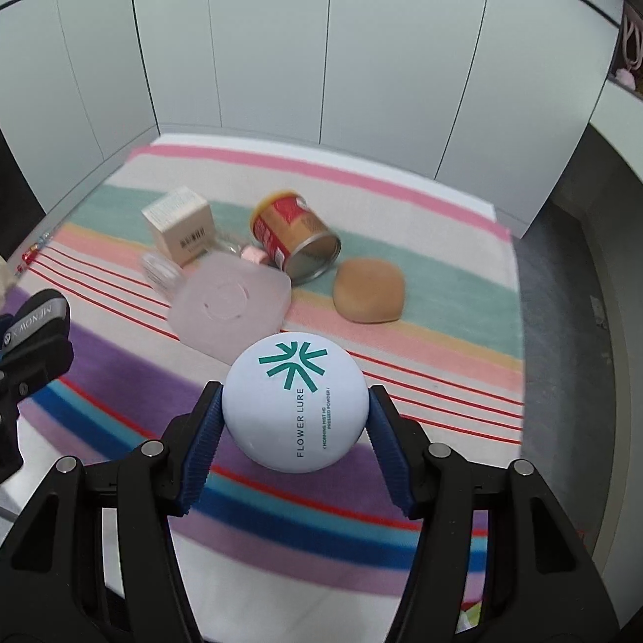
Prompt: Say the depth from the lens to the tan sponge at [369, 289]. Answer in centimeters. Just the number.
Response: 24.9

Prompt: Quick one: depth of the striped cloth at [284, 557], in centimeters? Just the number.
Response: 15.6

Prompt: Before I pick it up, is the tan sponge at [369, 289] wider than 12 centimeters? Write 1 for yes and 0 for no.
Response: 0

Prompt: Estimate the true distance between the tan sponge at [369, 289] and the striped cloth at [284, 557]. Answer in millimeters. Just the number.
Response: 218

